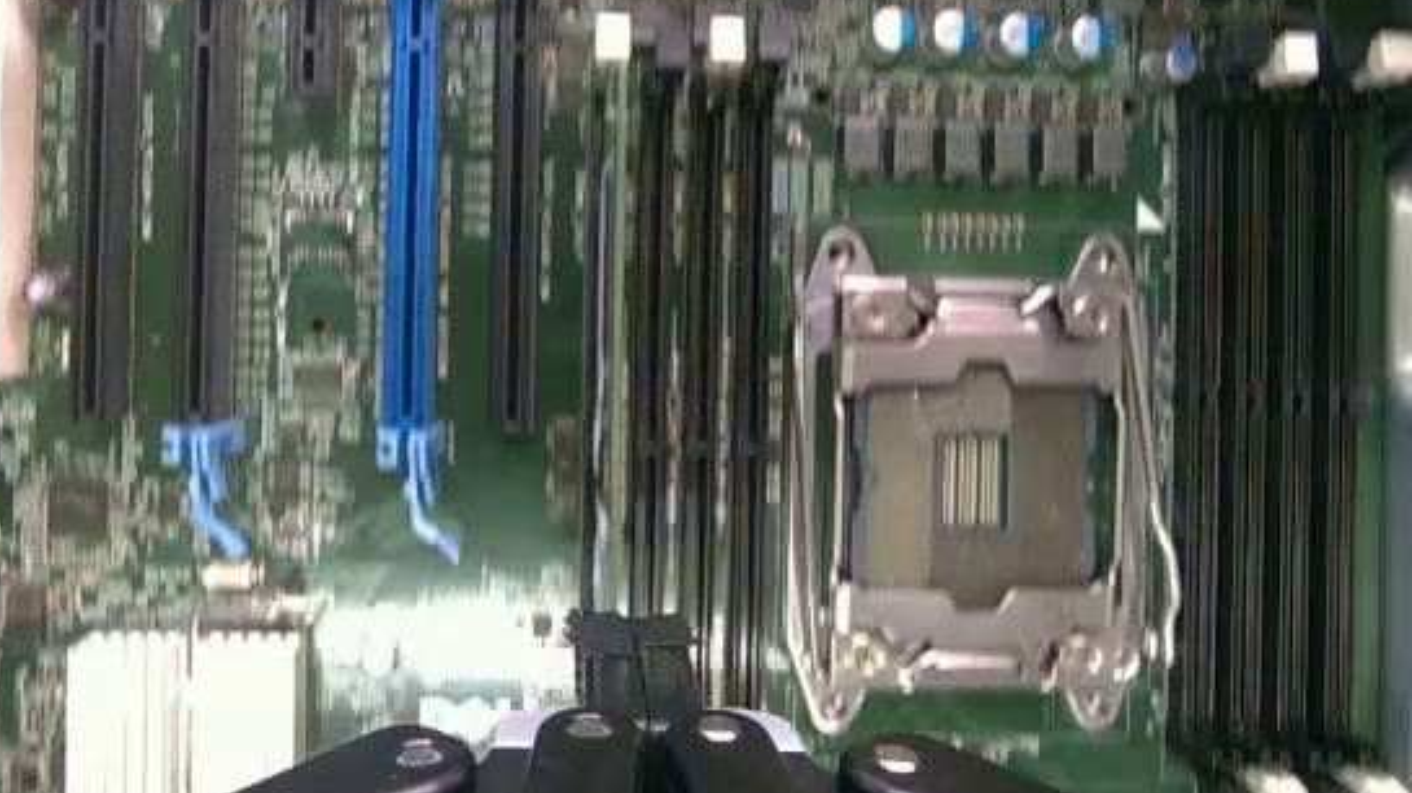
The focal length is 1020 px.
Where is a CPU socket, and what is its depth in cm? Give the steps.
Position in the image: (972, 415)
Opposite edges: (976, 278), (984, 687)
Span in pixels = sqrt((984 - 976)^2 + (687 - 278)^2) = 409 px
Physical span ≈ 8.4 cm
Distance from the camera = focal length * physical span / span in pixels = 1020 * 8.4 / 409 = 20.9 cm
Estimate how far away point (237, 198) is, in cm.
20.8
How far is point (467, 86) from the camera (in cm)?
21.0
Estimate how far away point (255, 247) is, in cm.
20.8
